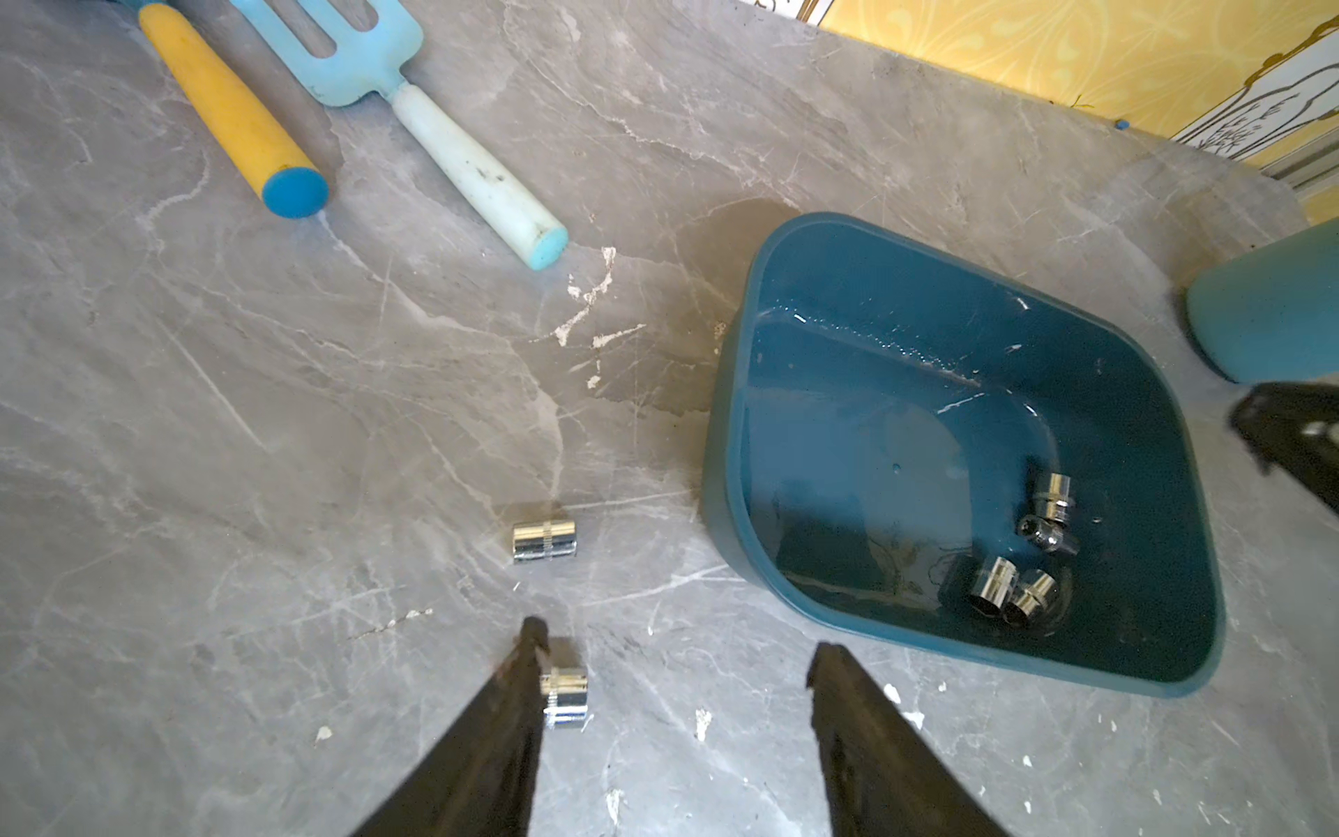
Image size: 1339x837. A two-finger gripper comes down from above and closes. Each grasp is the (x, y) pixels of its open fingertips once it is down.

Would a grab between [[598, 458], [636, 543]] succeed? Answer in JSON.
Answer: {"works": false, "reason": "misses"}

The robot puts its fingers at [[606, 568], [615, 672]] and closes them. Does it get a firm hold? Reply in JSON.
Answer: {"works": false, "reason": "misses"}

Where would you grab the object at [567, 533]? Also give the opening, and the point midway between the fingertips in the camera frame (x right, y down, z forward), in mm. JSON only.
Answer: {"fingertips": [[542, 497], [546, 590]], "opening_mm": 35, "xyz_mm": [-53, 53, 196]}

